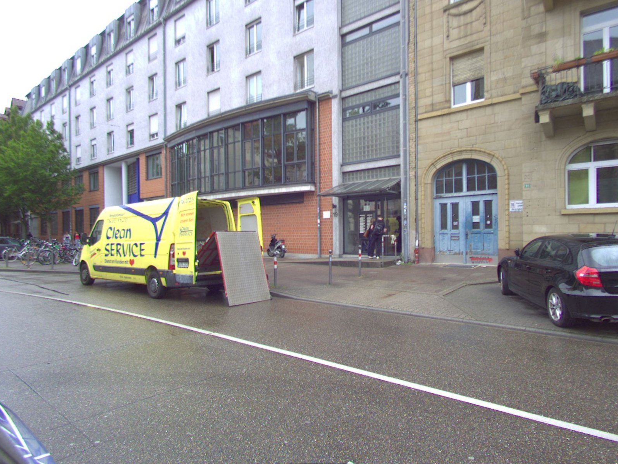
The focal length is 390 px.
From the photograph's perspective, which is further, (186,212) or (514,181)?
(514,181)

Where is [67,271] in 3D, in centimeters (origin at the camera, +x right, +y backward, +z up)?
(-1036, -1673, -164)

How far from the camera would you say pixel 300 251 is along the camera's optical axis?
728 inches

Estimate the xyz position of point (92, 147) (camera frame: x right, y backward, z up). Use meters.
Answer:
(-19.71, -35.54, 7.45)

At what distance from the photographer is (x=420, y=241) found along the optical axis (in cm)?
1444

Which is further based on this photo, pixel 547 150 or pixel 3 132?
pixel 3 132

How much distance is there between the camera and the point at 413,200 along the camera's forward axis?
14653 mm

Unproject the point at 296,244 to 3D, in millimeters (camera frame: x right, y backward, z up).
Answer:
(-613, -18662, -601)

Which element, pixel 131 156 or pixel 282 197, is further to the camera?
pixel 131 156

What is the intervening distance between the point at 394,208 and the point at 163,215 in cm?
1096

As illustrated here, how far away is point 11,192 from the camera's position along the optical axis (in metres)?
29.6

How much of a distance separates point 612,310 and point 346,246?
1233 centimetres

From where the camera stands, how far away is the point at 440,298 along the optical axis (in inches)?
330

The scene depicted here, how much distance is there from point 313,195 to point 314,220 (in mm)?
1124

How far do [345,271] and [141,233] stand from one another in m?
6.59

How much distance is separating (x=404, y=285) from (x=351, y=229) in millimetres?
7817

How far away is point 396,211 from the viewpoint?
17388 millimetres

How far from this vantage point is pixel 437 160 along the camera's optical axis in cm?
1396

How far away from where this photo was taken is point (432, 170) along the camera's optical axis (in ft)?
46.4

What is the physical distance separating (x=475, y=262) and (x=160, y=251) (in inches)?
405

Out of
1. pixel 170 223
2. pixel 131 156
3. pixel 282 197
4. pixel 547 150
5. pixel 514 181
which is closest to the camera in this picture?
pixel 170 223

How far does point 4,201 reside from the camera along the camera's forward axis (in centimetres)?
3667

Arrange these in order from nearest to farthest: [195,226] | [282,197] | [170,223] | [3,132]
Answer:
[195,226], [170,223], [282,197], [3,132]
